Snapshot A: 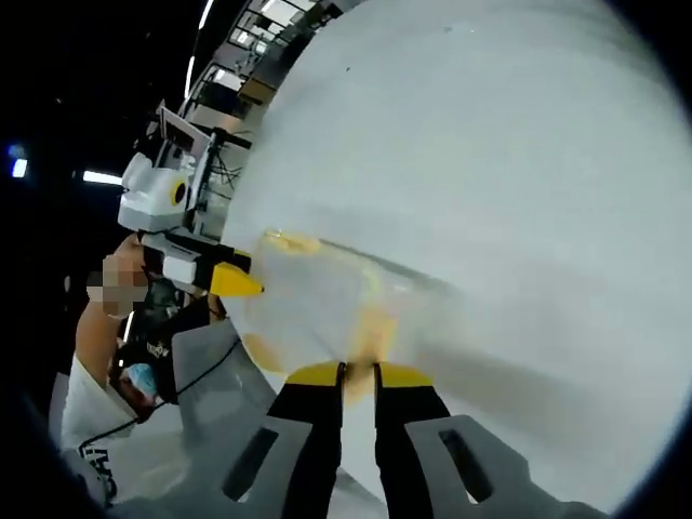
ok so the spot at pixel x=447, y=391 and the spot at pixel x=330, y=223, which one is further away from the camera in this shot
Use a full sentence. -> Comparing the spot at pixel x=330, y=223 and the spot at pixel x=447, y=391, the more distant object is the spot at pixel x=330, y=223.
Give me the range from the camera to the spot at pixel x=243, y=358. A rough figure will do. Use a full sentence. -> The spot at pixel x=243, y=358 has a depth from the camera of 43 cm.
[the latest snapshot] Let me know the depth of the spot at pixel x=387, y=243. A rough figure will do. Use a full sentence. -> Measured from the camera, the spot at pixel x=387, y=243 is 20 cm away.
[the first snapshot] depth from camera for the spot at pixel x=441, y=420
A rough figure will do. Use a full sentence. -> From the lens, the spot at pixel x=441, y=420 is about 6 cm away.
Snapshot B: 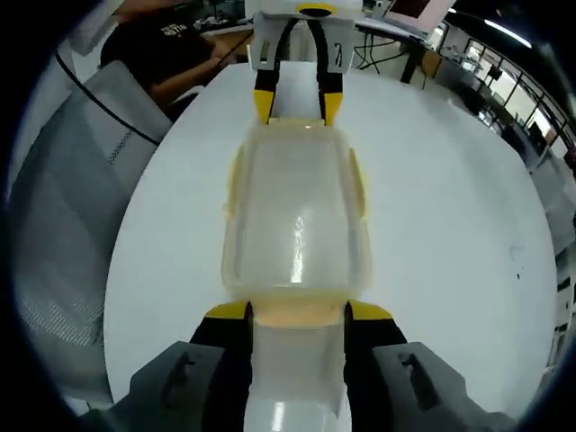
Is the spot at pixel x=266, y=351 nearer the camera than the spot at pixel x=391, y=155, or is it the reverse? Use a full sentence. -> From the camera's viewpoint, the closer of the spot at pixel x=266, y=351 and the spot at pixel x=391, y=155 is the spot at pixel x=266, y=351.
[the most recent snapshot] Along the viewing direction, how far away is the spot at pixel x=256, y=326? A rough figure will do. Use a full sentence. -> From the lens, the spot at pixel x=256, y=326 is about 13 cm away.
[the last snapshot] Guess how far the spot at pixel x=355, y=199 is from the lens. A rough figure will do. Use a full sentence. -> From where the picture was taken, the spot at pixel x=355, y=199 is about 16 cm away.
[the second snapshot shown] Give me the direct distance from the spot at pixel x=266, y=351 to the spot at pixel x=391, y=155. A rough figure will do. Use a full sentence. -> The estimated distance from the spot at pixel x=391, y=155 to the spot at pixel x=266, y=351 is 25 cm.
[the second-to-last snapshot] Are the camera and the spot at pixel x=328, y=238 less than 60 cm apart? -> yep
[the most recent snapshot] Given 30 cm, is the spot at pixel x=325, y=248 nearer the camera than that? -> yep
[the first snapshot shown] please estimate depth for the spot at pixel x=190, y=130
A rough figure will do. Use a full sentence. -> The distance from the camera to the spot at pixel x=190, y=130 is 55 cm.
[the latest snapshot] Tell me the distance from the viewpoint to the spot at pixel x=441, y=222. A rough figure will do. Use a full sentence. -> Measured from the camera, the spot at pixel x=441, y=222 is 17 cm away.
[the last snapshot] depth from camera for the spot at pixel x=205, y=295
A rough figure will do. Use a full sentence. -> The distance from the camera to the spot at pixel x=205, y=295 is 13 cm.
